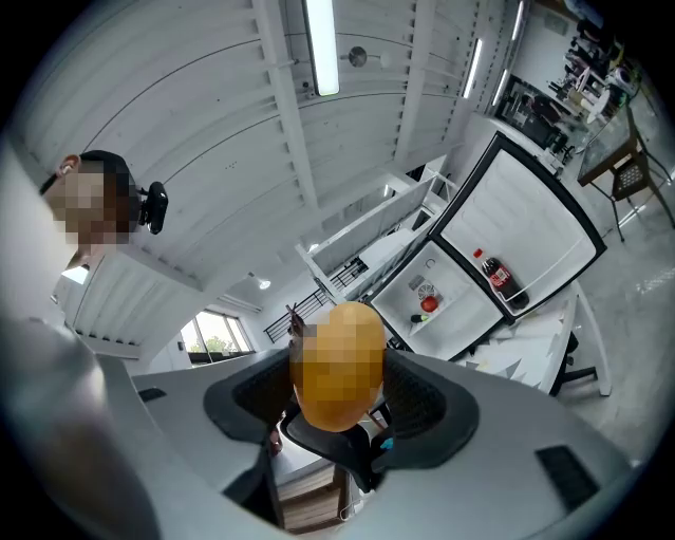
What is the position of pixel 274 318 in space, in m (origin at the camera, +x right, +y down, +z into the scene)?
(-2.786, 2.140, 6.607)

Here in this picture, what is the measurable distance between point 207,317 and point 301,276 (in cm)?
375.1

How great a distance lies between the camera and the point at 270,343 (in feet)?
20.330

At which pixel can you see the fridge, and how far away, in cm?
(437, 292), 73.1 cm

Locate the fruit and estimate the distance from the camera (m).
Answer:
[339,364], 0.094 m

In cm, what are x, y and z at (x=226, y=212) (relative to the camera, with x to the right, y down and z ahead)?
(-119.5, -61.4, 146.9)

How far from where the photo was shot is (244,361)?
0.075 meters

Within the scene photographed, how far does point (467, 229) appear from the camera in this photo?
0.426 metres

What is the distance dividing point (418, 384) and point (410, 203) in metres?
2.181

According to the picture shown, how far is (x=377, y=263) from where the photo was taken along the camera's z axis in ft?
3.947

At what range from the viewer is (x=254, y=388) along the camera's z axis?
63 mm

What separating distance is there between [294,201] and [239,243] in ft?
2.974

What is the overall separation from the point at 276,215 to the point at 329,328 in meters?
2.158

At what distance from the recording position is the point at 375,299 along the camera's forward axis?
707 mm

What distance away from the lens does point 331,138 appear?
1.600 metres

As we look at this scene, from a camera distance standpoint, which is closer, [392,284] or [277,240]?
[392,284]

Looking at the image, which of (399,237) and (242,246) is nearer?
(242,246)

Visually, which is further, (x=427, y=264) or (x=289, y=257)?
(x=289, y=257)

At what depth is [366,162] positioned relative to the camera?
2.232 meters
